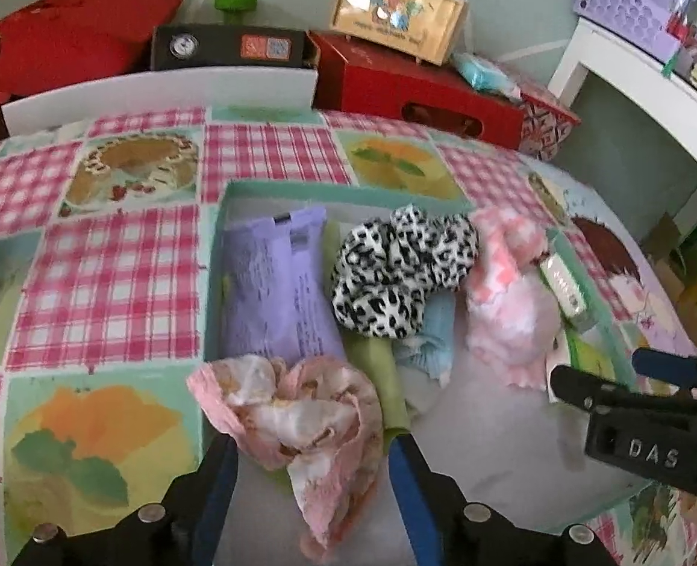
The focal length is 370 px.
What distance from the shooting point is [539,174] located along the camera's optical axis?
454 mm

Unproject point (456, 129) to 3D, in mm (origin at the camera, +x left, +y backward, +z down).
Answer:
(-172, -532, -245)

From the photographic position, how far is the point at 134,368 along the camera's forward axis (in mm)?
161

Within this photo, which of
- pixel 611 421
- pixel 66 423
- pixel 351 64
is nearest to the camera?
pixel 611 421

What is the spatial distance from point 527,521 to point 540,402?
0.078 metres

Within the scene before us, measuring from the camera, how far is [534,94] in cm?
58.0

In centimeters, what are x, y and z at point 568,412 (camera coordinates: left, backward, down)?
(-15.3, -21.0, 8.0)

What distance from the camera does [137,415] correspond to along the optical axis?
14.7 cm

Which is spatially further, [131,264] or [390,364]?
[131,264]

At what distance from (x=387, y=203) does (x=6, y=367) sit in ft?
0.886

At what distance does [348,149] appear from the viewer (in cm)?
34.1

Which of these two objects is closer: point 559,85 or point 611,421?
point 611,421

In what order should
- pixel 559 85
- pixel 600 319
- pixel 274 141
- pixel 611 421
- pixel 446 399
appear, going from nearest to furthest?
pixel 611 421
pixel 446 399
pixel 600 319
pixel 274 141
pixel 559 85

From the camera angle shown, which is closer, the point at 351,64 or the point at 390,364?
the point at 390,364

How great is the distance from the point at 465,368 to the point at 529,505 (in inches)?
3.57

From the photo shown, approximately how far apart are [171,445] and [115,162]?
24.9 centimetres

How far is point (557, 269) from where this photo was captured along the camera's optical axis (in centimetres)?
23.7

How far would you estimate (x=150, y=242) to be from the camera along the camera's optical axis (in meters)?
0.219

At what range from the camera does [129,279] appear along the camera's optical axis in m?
0.195

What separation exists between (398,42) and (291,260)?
1.725 feet

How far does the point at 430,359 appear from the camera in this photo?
0.198 m

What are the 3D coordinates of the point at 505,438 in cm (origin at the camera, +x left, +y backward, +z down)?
(-9.3, -18.6, 8.4)

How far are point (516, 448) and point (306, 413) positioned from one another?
0.449 ft
